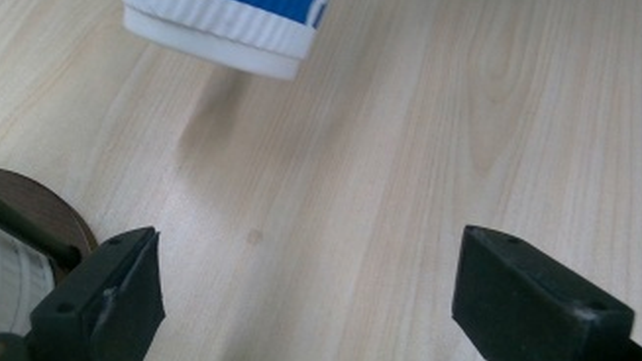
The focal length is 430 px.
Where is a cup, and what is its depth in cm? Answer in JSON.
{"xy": [244, 28], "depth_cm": 11.5}
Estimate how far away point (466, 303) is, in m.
0.093
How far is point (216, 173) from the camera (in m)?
0.178
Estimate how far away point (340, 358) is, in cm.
15.5
